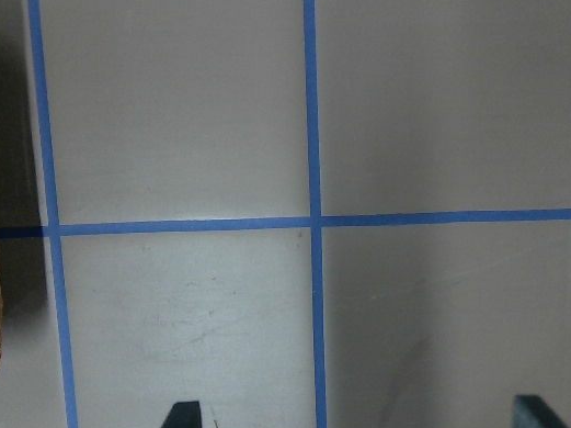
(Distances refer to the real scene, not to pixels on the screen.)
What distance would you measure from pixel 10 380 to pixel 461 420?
437mm

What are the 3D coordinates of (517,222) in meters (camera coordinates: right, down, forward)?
(0.215, 0.008, 0.458)

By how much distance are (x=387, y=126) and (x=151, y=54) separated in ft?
0.717

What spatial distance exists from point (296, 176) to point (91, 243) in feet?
0.654

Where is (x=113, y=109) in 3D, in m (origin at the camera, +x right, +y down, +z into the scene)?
(-0.153, -0.093, 0.465)

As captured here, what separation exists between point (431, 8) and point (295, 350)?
0.334 m

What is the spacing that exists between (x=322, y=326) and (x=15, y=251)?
29.3cm

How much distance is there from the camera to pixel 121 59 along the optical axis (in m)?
0.460

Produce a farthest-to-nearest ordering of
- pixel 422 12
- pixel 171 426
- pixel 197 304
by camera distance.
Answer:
pixel 197 304
pixel 422 12
pixel 171 426

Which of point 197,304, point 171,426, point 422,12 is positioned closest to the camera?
point 171,426

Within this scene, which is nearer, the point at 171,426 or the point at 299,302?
the point at 171,426

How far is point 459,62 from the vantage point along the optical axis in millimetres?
446

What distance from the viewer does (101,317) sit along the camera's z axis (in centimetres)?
48.6

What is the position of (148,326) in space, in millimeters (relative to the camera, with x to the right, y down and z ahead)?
(-129, 106, 485)

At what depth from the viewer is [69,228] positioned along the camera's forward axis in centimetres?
47.9

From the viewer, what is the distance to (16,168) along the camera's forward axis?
475 millimetres

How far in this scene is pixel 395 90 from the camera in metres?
0.451

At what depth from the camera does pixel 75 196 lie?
1.559 ft

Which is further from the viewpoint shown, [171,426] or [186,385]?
[186,385]

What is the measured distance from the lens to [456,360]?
0.474 m

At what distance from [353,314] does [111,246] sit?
0.234 m

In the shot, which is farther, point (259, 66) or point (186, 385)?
point (186, 385)

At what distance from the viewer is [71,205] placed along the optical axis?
47.6cm
